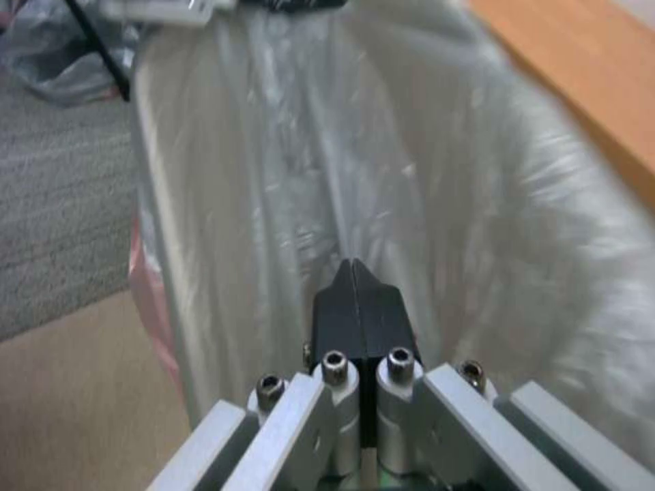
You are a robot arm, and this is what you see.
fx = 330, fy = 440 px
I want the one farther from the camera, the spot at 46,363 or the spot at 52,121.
The spot at 52,121

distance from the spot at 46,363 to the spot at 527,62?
About 24.4 inches

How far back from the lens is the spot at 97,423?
About 17.1 inches

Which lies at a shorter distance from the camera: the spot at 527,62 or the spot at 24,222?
The spot at 527,62

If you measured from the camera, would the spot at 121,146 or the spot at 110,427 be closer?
The spot at 110,427

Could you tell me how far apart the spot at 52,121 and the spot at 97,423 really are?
About 19.9 inches

